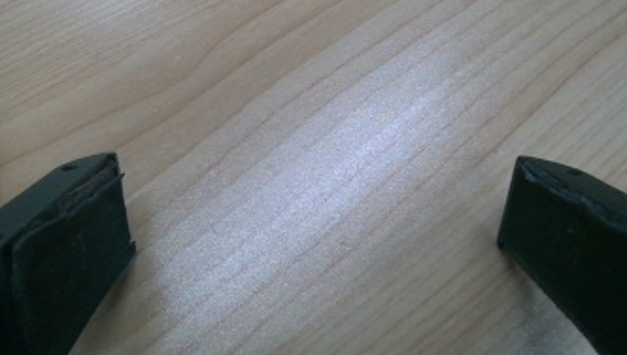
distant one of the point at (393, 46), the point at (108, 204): The point at (393, 46)
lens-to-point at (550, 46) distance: 132 mm
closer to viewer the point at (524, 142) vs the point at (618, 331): The point at (618, 331)
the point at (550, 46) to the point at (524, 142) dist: 38 mm
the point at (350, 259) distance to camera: 100 mm
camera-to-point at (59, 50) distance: 117 mm
